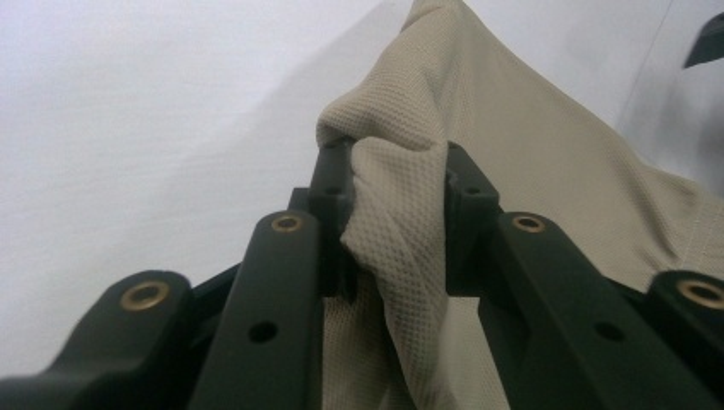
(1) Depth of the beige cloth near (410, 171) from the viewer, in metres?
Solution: 0.09
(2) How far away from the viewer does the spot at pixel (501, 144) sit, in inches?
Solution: 7
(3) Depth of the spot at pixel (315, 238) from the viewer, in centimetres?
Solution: 7
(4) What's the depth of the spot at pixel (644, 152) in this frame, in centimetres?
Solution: 21
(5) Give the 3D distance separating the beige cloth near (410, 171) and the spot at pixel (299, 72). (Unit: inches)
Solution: 4
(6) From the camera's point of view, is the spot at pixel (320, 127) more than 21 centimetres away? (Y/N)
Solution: N
